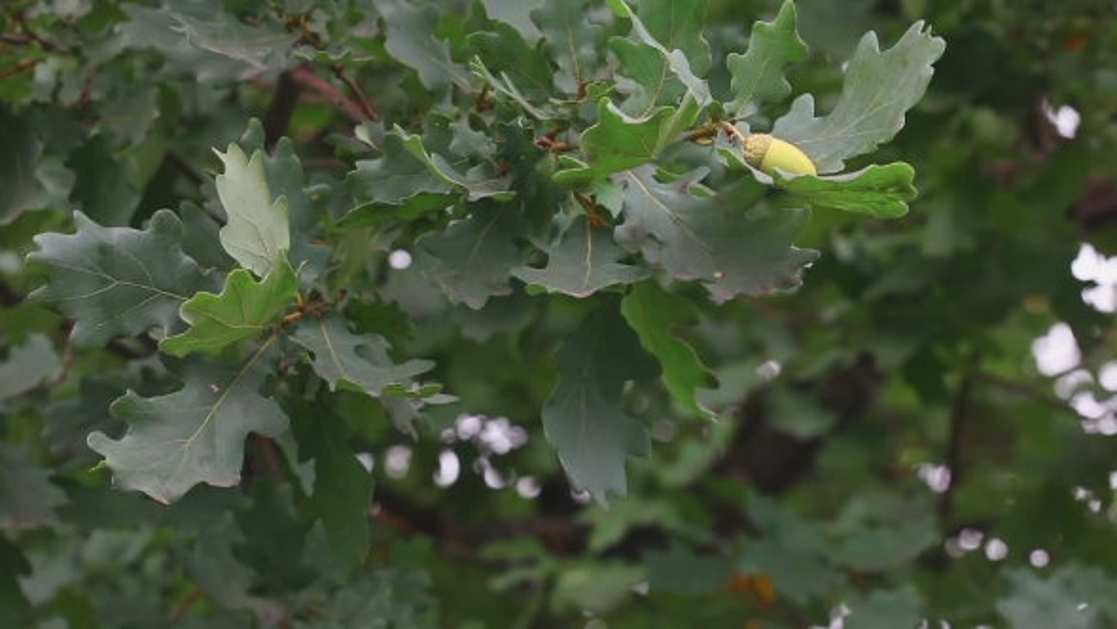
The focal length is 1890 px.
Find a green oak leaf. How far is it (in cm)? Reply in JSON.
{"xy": [597, 400], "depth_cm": 67.1}
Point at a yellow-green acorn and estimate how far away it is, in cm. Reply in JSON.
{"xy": [775, 156], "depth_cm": 61.5}
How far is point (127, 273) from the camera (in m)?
0.63
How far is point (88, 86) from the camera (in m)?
0.80
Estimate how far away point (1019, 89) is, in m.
1.00
